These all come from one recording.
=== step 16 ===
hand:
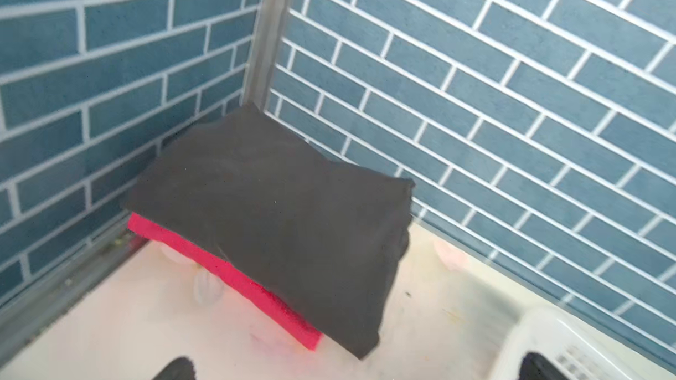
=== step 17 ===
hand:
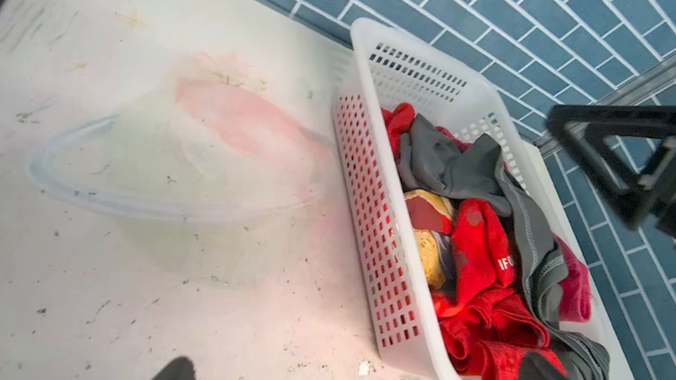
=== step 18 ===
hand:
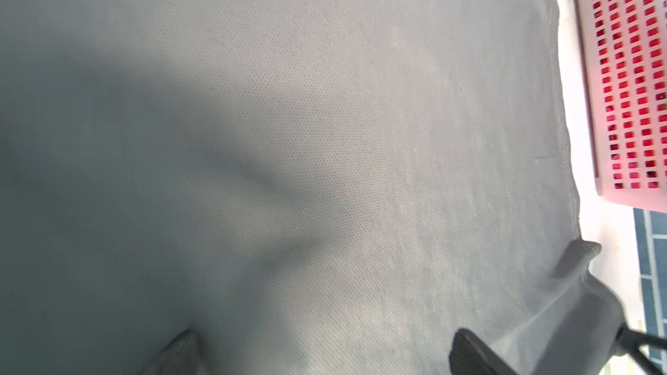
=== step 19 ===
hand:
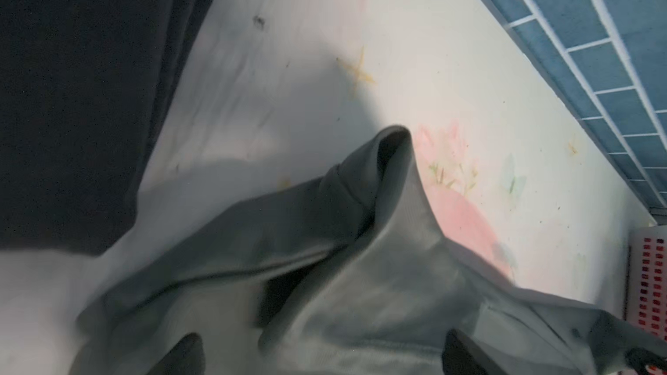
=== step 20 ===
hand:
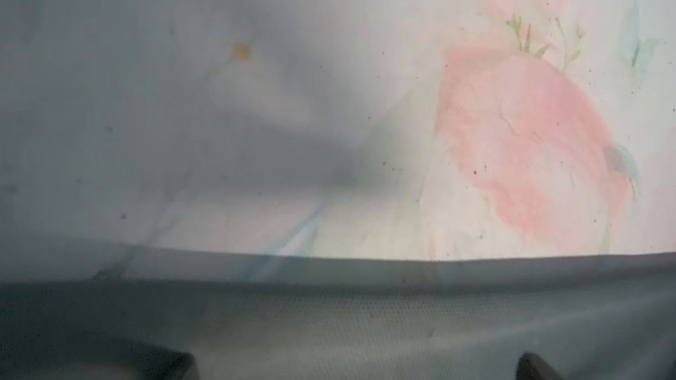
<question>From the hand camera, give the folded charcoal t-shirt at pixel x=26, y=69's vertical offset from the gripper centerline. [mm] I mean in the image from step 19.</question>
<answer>Up: 76 millimetres.</answer>
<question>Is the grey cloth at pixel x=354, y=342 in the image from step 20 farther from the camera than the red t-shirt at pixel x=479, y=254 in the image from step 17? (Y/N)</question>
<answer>N.</answer>
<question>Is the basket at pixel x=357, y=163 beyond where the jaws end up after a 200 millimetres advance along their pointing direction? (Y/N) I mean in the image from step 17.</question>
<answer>Y.</answer>
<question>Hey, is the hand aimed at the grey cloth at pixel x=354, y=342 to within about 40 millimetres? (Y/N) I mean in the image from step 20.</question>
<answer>Y.</answer>
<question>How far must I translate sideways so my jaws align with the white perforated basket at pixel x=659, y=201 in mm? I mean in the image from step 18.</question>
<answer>Right: 362 millimetres.</answer>
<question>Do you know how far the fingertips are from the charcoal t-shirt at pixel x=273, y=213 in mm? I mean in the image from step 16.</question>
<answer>308 millimetres.</answer>
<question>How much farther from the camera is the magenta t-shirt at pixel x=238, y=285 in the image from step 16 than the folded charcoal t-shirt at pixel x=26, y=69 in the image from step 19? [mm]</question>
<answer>283 millimetres.</answer>
